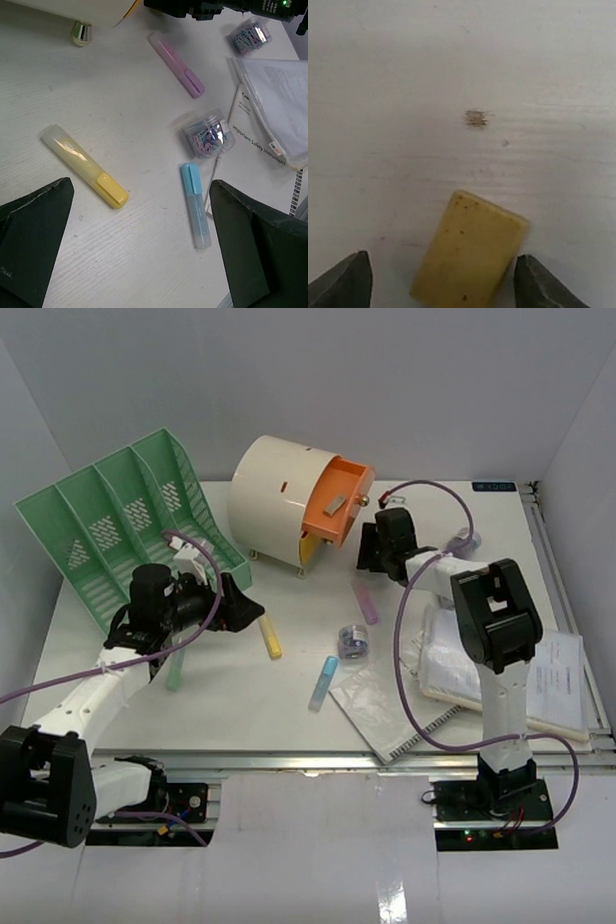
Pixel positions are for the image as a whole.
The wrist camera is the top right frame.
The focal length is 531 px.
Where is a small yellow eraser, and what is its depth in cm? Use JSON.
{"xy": [466, 257], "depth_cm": 15.0}
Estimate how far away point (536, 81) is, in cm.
14.8
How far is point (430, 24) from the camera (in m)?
0.153
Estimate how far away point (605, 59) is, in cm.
14.4
